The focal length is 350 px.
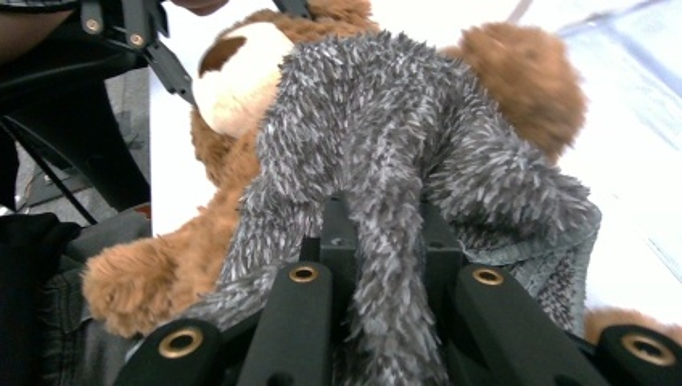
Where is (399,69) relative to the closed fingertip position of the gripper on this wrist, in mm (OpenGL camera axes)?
(11, 48, -4)

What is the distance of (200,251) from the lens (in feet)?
0.576

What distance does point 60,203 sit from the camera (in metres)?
1.184

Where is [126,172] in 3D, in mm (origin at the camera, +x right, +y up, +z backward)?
(-298, 28, -482)

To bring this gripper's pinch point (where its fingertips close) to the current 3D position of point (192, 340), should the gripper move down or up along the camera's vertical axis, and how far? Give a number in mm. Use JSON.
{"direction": "down", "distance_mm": 18}

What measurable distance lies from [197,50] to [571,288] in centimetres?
39.6

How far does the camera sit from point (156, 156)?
0.989 feet

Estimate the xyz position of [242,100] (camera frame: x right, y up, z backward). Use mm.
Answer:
(-48, 45, -170)

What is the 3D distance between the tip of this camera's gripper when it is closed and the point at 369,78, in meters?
0.045

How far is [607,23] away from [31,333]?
0.528 m

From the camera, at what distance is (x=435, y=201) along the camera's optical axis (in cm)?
9.7

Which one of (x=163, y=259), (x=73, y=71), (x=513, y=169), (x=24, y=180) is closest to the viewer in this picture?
(x=513, y=169)

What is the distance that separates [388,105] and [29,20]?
0.388 metres

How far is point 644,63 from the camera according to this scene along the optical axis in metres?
0.279

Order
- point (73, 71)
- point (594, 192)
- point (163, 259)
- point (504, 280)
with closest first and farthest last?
point (504, 280), point (163, 259), point (594, 192), point (73, 71)

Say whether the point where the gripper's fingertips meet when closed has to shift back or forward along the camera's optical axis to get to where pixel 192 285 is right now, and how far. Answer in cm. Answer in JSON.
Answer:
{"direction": "forward", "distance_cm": 6.0}

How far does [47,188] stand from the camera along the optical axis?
1.209 metres

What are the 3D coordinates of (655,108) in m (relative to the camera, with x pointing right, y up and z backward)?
(0.230, 0.062, -0.254)

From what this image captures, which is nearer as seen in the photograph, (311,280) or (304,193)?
(311,280)

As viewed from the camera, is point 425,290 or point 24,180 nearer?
point 425,290

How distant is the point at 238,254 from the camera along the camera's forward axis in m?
0.106

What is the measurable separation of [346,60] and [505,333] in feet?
0.327

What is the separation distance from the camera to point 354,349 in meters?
0.070

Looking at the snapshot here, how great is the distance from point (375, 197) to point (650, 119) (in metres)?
0.276

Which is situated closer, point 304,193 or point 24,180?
point 304,193

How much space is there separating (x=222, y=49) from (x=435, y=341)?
6.72 inches

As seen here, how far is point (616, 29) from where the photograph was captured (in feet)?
0.997
